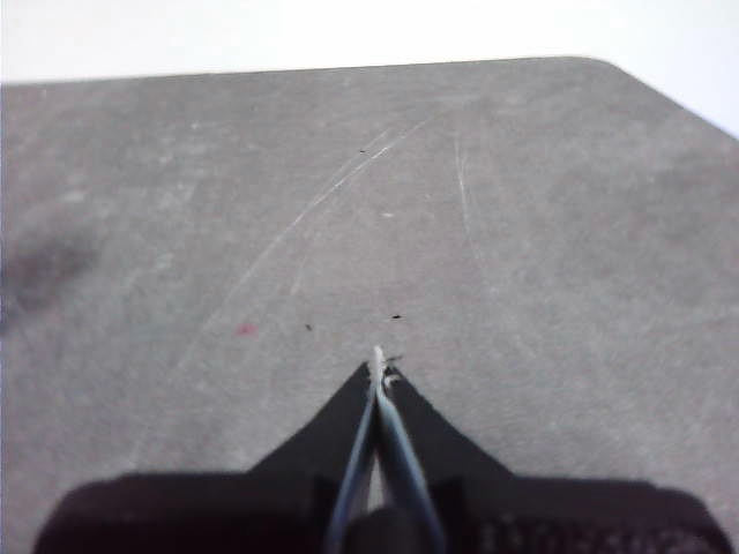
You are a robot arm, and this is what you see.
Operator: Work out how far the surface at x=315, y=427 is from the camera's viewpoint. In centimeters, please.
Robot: 9.3 cm.
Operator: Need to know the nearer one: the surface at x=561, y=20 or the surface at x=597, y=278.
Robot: The surface at x=597, y=278.
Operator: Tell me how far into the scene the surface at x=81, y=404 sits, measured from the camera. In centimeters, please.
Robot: 26.3 cm.
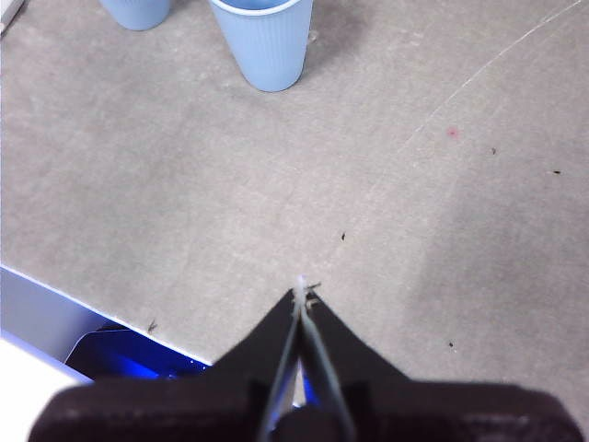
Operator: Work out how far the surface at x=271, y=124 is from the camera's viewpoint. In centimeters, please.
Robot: 36.8 cm.
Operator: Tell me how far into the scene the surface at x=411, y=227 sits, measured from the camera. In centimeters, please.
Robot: 33.9 cm.
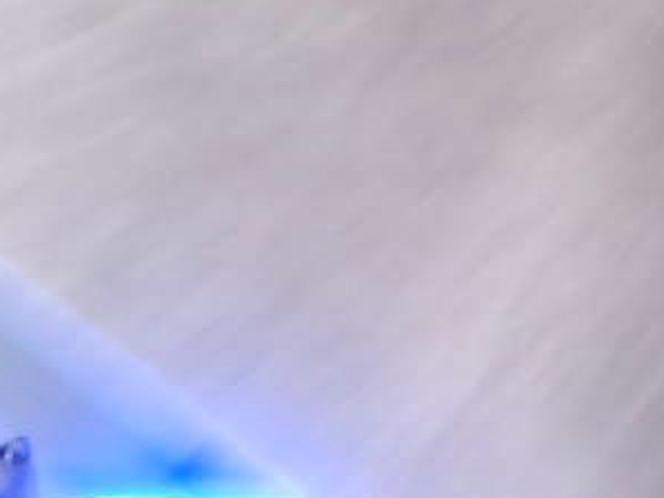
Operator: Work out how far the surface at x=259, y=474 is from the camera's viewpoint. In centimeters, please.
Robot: 25.4 cm.
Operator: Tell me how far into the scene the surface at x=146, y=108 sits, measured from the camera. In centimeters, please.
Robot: 28.2 cm.
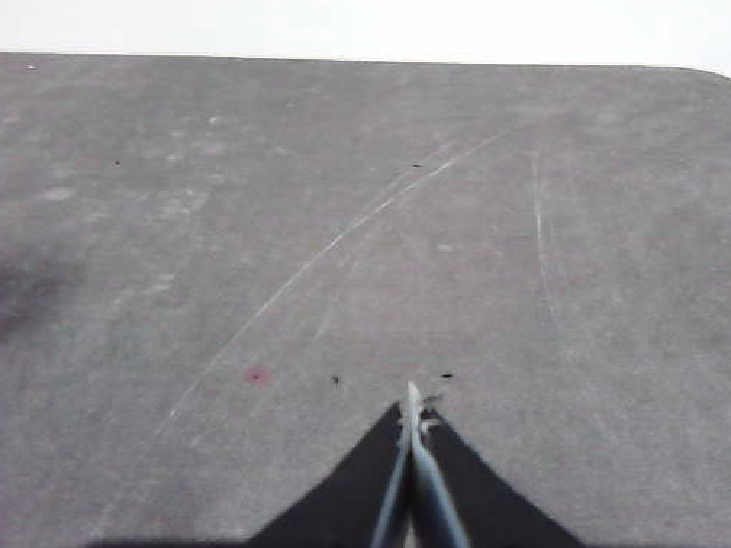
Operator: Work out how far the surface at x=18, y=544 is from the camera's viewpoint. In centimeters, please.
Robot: 23.6 cm.
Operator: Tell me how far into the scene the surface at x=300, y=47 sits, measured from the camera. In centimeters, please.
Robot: 71.4 cm.
